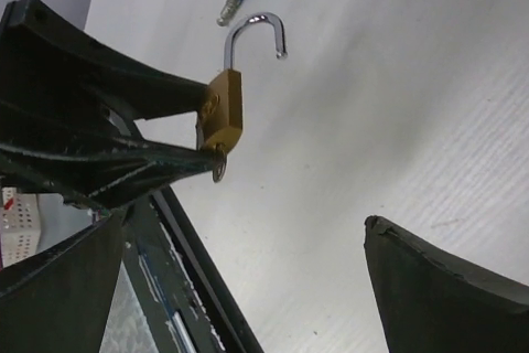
### whats the distance to the brass padlock at (219, 118) from the gripper fingers
A) 3.8 inches B) 2.1 inches
A) 3.8 inches

